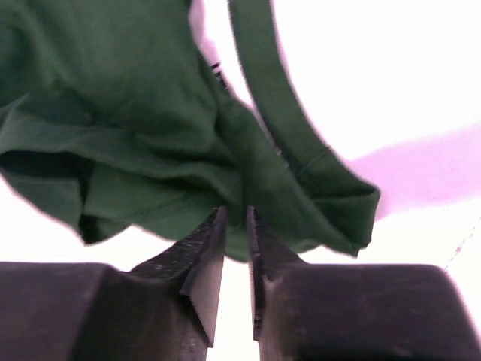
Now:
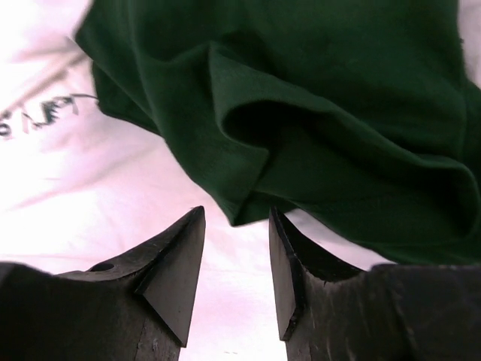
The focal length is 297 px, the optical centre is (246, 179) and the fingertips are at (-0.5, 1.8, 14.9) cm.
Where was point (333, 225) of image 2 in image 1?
[160, 231]
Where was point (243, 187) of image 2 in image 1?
[73, 213]
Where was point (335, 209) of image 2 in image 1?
[147, 217]
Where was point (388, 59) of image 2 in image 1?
[162, 88]
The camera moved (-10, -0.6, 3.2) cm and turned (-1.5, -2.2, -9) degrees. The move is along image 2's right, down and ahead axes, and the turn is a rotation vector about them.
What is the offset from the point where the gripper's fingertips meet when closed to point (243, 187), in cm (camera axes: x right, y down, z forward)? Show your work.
Same point in image 1: (73, 213)
Lens distortion: small
Corrected for the turn = (73, 213) rotated by (1.5, 2.2, 9) degrees = (86, 179)
Parallax in x = 86 - 243 = -157 px
Pixels from centre = 86 - 246 = -160 px
Depth = (focal length · move right - pixels from centre · move ahead) / parallax = (297 · (-10) - (-160) · 3.2) / (-157) = (-2970 - (-512)) / (-157) = -2458 / (-157) = 15.7 cm
Right of the camera = (x - centre x) · depth / focal length = (243 - 246) · 15.7 / 297 = -0.2 cm
Down from the camera = (y - centre y) · depth / focal length = (187 - 179) · 15.7 / 297 = 0.4 cm
From the fingertips = (right, down, depth) - fingertips = (-0.2, 0.4, 15.7) - (-0.5, 1.8, 14.9) = (0.3, -1.4, 0.8) cm
Between the fingers? no
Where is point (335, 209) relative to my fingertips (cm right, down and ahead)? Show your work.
Same point in image 1: (147, 217)
Lens distortion: small
Corrected for the turn = (147, 217) rotated by (1.5, 2.2, 9) degrees = (156, 194)
Parallax in x = 156 - 335 = -179 px
Pixels from centre = 156 - 246 = -90 px
Depth = (focal length · move right - pixels from centre · move ahead) / parallax = (297 · (-10) - (-90) · 3.2) / (-179) = (-2970 - (-288)) / (-179) = -2682 / (-179) = 15.0 cm
Right of the camera = (x - centre x) · depth / focal length = (335 - 246) · 15.0 / 297 = 4.5 cm
Down from the camera = (y - centre y) · depth / focal length = (209 - 179) · 15.0 / 297 = 1.5 cm
From the fingertips = (right, down, depth) - fingertips = (4.5, 1.5, 15.0) - (-0.5, 1.8, 14.9) = (5.0, -0.3, 0.1) cm
Between the fingers? no
